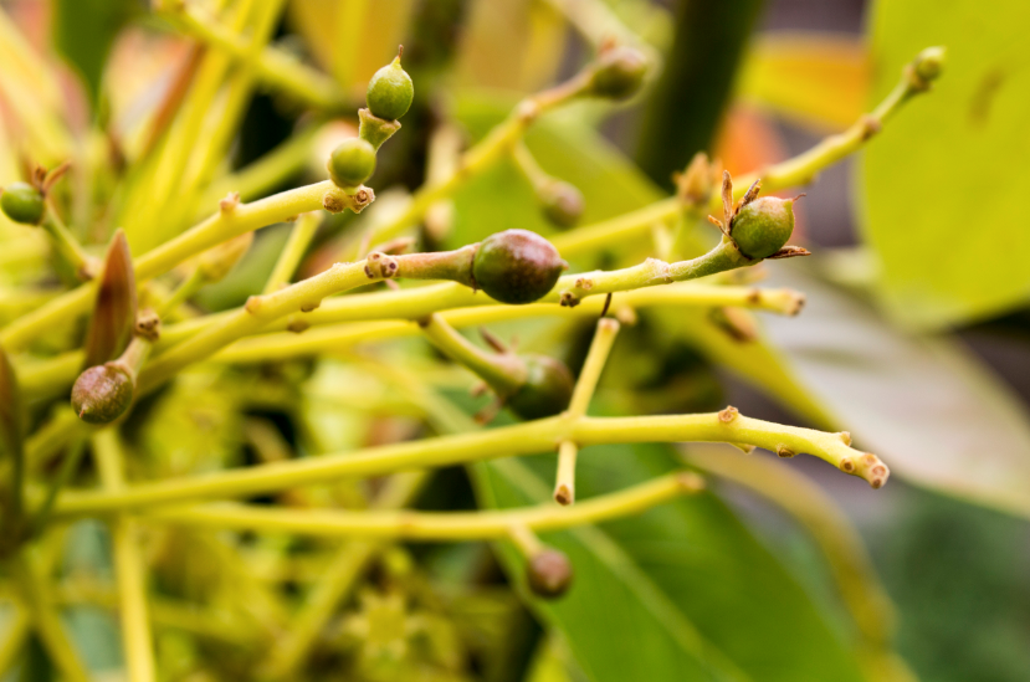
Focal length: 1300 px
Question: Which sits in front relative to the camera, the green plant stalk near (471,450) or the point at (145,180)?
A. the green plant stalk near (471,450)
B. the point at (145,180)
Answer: A. the green plant stalk near (471,450)

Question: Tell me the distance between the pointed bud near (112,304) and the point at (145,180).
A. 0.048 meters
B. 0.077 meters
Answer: B. 0.077 meters

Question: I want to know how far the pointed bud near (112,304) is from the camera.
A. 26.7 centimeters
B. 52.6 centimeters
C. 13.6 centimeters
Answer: C. 13.6 centimeters

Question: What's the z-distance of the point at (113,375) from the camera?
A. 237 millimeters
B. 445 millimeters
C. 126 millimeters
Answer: C. 126 millimeters

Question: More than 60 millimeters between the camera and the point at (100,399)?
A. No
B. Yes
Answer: B. Yes

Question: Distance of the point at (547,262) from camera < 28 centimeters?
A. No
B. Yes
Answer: B. Yes

